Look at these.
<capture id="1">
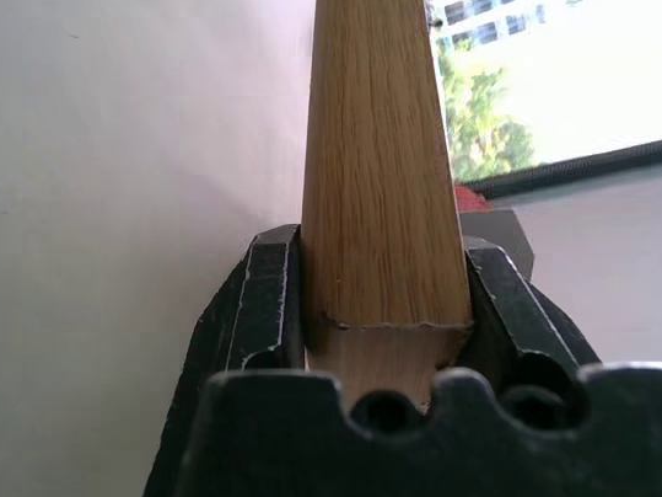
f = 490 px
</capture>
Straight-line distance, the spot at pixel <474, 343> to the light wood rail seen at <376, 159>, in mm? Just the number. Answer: 35
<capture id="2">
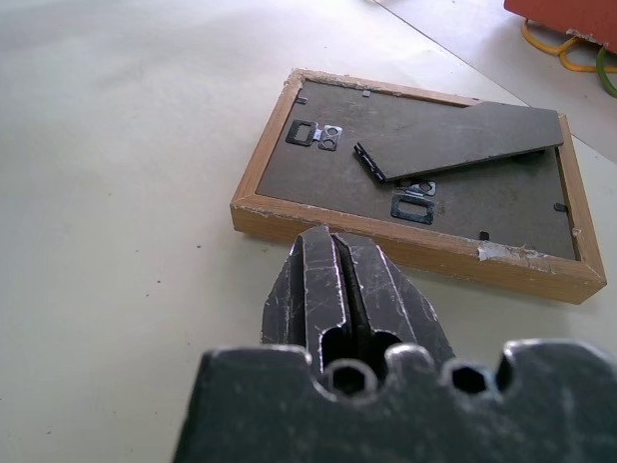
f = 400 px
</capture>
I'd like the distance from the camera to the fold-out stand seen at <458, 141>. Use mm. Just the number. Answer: 204
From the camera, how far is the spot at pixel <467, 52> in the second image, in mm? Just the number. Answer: 311
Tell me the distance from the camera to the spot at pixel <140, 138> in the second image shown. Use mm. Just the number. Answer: 231
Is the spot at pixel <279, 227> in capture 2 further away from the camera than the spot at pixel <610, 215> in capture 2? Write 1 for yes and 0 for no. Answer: 0
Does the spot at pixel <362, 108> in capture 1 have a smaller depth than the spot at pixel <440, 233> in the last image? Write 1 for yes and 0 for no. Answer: 1
